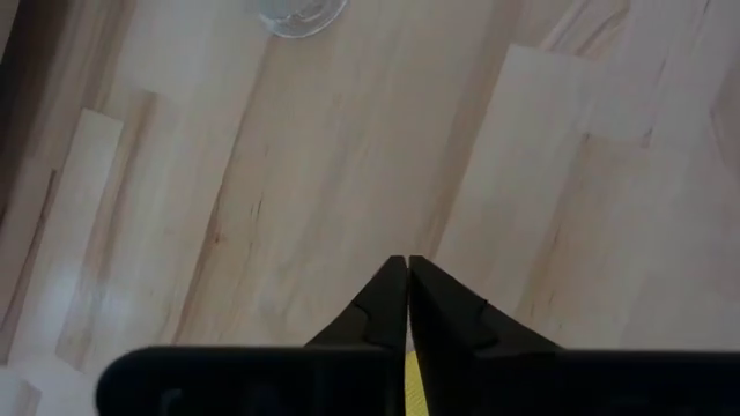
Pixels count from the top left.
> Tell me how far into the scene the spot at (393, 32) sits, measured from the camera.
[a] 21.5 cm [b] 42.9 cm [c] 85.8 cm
[a]
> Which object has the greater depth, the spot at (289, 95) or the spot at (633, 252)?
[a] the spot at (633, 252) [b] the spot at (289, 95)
[b]
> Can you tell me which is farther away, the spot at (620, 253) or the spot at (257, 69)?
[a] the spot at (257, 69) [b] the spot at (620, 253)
[a]
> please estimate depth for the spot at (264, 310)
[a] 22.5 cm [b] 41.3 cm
[a]
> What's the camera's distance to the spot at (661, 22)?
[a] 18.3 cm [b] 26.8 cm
[a]
